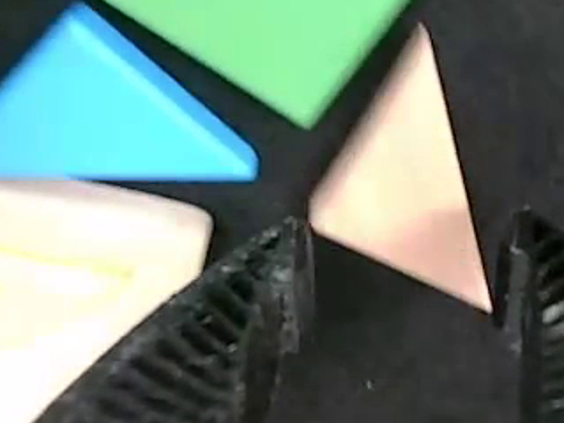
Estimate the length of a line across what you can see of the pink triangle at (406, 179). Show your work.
Physical span ≈ 2.7 cm
Endpoints: (311, 201), (459, 167)
Span in pixels = √((459 - 311)² + (201 - 167)²) = 152 px
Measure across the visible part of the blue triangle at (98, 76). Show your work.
Physical span ≈ 2.7 cm
Endpoints: (98, 13), (98, 179)
Span in pixels = 179 - 13 = 166 px
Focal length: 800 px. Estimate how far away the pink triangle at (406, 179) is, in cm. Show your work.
Depth = focal length · physical span / span in pixels = 800 · 2.7 / 152 = 14.2 cm
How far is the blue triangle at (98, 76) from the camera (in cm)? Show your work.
Depth = focal length · physical span / span in pixels = 800 · 2.7 / 166 = 13.0 cm
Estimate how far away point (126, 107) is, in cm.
12.6
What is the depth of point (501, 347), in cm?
16.8
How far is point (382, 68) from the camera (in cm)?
13.7
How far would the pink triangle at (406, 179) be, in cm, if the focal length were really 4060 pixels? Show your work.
Depth = focal length · physical span / span in pixels = 4060 · 2.7 / 152 = 72.1 cm
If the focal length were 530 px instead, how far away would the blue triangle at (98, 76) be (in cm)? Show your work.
Depth = focal length · physical span / span in pixels = 530 · 2.7 / 166 = 8.6 cm
